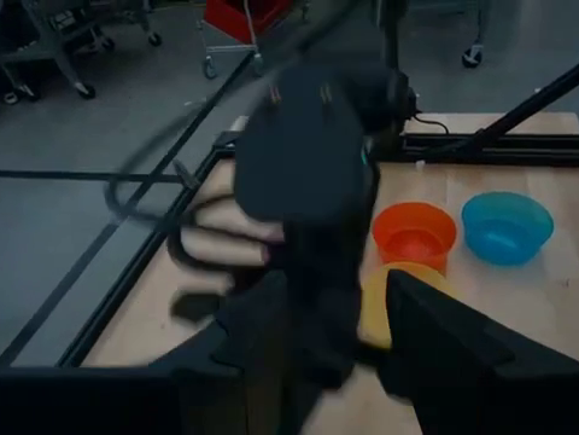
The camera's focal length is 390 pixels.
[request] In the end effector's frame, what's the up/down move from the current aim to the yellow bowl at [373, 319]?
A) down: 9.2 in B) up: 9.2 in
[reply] A
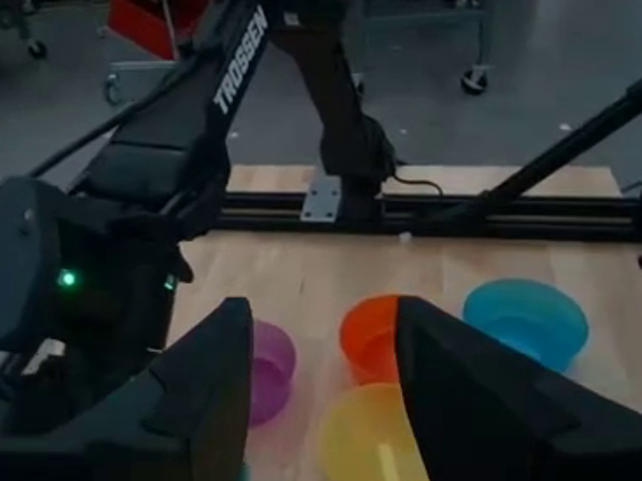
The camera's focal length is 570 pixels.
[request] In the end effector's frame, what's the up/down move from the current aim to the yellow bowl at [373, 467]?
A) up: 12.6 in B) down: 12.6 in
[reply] B
